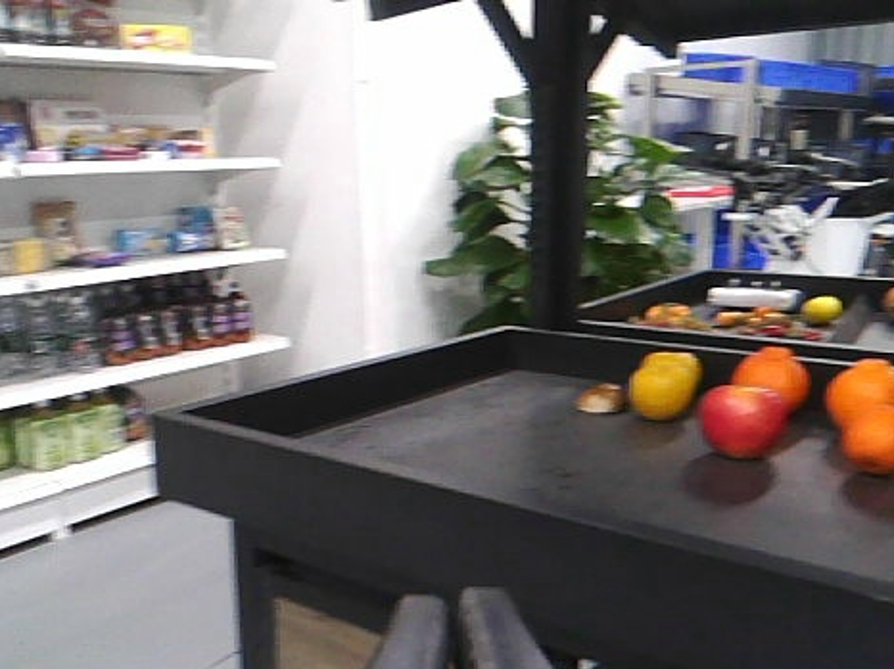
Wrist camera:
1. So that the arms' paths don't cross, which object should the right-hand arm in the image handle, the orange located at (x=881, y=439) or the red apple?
the orange
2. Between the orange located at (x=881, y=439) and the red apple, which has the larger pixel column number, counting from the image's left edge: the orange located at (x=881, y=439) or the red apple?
the orange
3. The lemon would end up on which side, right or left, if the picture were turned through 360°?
right
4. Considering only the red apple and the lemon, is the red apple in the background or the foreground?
the foreground
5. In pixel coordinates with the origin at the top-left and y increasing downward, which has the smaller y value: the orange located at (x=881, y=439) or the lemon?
the lemon
